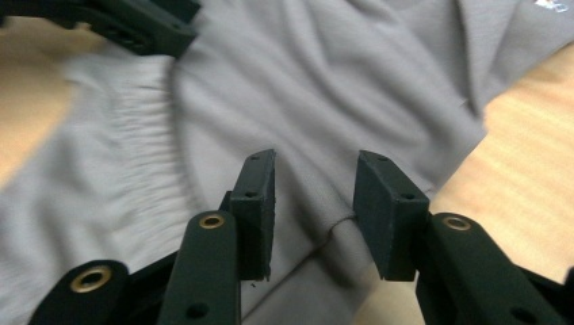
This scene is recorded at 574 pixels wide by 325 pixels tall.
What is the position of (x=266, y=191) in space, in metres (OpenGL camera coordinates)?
(-0.005, -0.008, -0.077)

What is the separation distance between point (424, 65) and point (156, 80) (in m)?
0.12

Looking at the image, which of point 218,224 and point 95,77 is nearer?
point 218,224

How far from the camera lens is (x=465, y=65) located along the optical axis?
130 millimetres

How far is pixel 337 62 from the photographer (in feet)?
0.44

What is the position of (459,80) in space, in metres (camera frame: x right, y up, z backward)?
(0.076, 0.036, -0.129)

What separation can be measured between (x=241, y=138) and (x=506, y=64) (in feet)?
0.46

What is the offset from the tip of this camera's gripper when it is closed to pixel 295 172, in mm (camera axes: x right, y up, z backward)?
(-5, 3, 6)

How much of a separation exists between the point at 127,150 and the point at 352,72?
0.328ft

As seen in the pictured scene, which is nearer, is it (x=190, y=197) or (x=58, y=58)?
(x=190, y=197)

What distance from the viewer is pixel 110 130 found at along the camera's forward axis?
0.12 meters

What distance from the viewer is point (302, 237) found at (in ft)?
0.32

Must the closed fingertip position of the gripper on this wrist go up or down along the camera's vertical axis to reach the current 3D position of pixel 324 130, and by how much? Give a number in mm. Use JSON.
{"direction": "up", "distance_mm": 19}

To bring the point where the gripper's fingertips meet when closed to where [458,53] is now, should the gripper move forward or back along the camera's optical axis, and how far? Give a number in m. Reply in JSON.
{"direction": "forward", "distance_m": 0.020}

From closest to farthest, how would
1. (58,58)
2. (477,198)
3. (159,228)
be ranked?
(159,228)
(477,198)
(58,58)

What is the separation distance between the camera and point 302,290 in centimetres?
9.1

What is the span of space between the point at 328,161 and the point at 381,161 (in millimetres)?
26

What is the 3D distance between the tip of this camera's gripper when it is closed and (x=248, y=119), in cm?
3.7

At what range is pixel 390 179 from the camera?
0.256 ft

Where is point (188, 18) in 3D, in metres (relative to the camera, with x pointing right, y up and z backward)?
(-0.053, 0.078, -0.159)

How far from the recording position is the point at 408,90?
11.7cm

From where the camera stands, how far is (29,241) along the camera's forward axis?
9.7 centimetres

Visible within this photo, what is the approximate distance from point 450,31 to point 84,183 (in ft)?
0.55

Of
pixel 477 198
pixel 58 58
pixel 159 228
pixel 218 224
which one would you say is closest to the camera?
pixel 218 224

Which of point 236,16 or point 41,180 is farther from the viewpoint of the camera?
point 236,16

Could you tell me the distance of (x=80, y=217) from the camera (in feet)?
0.33

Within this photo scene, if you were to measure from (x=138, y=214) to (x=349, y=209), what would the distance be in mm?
72
